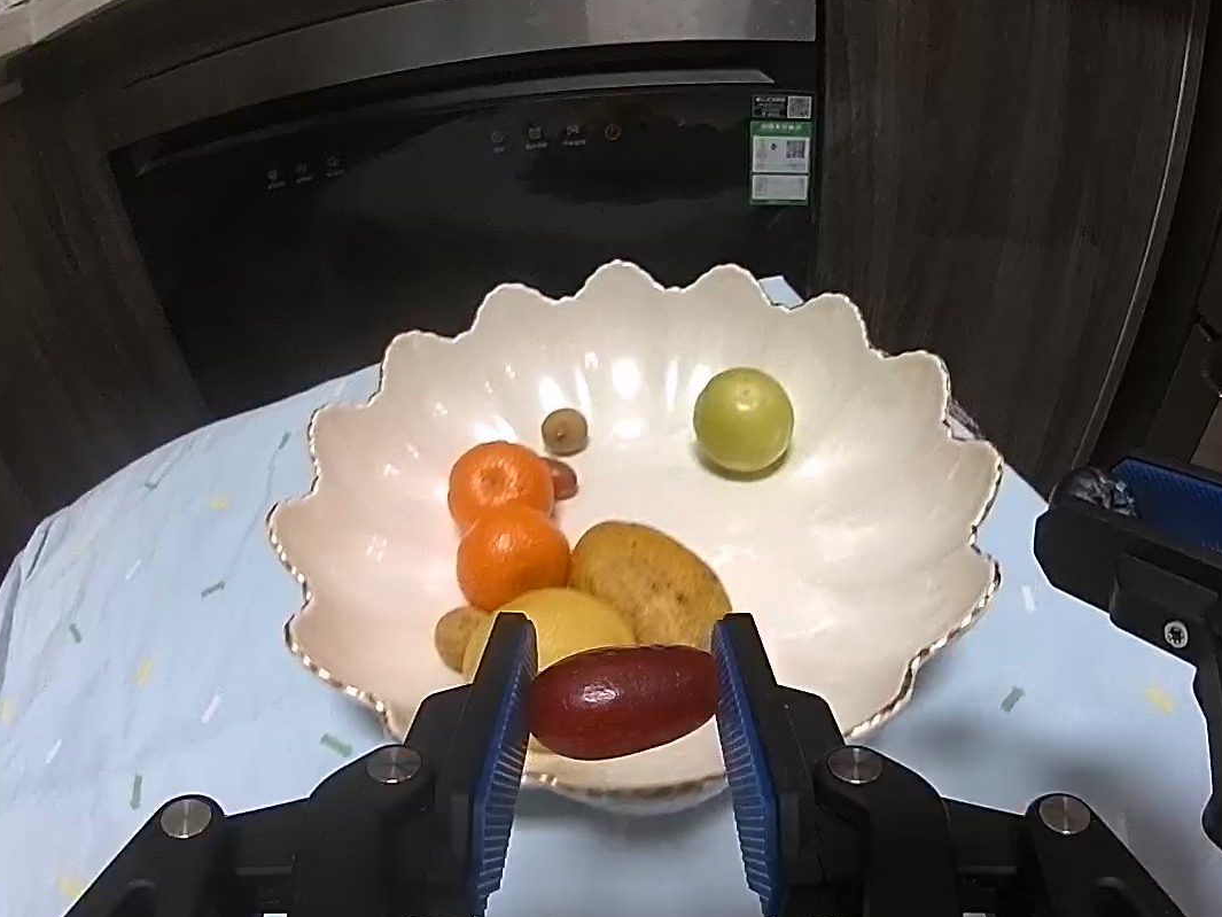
If the rule is 'grab the dark red oval fruit near (602, 702) unless it is closer to the camera than the green fruit near (742, 412)', should the dark red oval fruit near (602, 702) be grabbed?
Options: no | yes
no
A time-of-flight sensor at the camera times light round trips. Which gives the longer round trip: the dark red oval fruit near (602, 702) or the green fruit near (742, 412)?
Options: the green fruit | the dark red oval fruit
the green fruit
